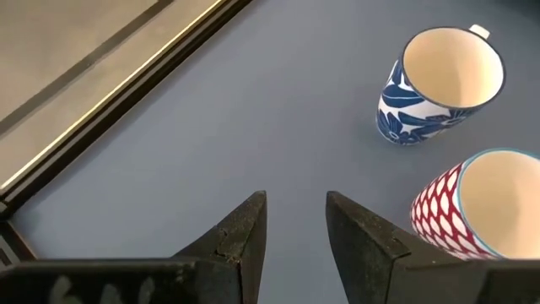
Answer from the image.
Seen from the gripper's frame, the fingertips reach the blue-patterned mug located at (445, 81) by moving 16 centimeters right, 3 centimeters up and 18 centimeters forward.
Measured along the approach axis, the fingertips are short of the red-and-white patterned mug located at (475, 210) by 14 centimeters.
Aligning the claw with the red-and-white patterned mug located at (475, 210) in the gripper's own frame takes 19 centimeters right and 9 centimeters down.
